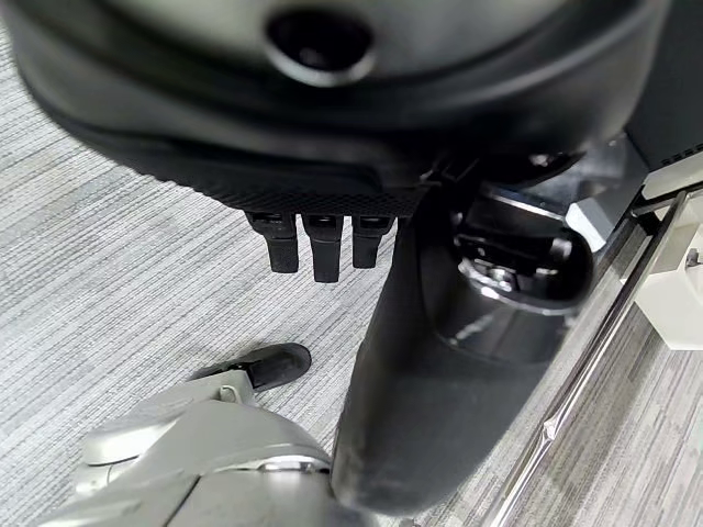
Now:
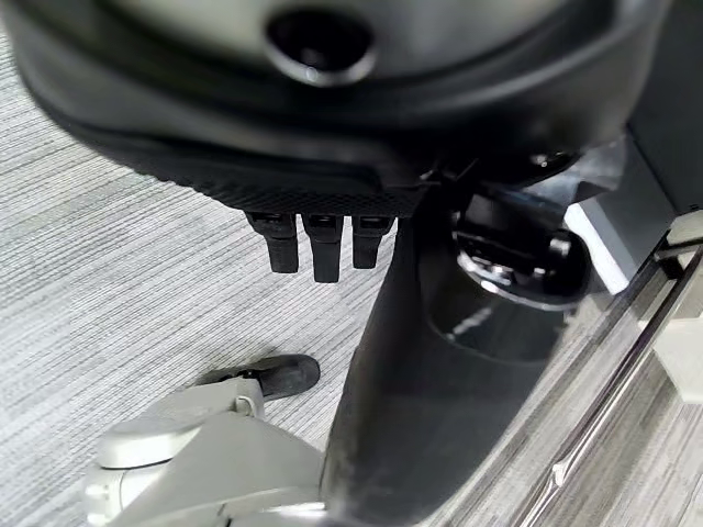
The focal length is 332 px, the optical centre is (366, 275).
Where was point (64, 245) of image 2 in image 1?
[36, 258]
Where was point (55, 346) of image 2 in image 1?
[40, 359]
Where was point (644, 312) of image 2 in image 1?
[625, 269]
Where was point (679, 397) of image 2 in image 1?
[665, 346]
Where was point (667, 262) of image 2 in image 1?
[644, 219]
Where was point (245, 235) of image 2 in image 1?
[220, 230]
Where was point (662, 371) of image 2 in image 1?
[647, 323]
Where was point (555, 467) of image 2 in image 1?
[546, 423]
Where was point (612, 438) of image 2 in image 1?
[602, 392]
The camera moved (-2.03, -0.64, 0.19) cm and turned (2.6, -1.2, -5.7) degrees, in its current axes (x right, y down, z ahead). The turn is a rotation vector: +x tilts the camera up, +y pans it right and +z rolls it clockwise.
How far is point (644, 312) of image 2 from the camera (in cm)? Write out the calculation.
In image 1: (625, 269)
Lens distortion: small
Corrected for the turn = (625, 269) rotated by (-2.6, 1.2, 5.7) degrees = (635, 311)
Shift in x = 635 - 644 = -9 px, too small to triangulate
Depth by eye ≈ 86.4 cm
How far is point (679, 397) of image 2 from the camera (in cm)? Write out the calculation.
In image 1: (665, 346)
Lens distortion: small
Corrected for the turn = (665, 346) rotated by (-2.6, 1.2, 5.7) degrees = (672, 394)
Shift in x = 672 - 679 = -7 px, too small to triangulate
Depth by eye ≈ 87.0 cm
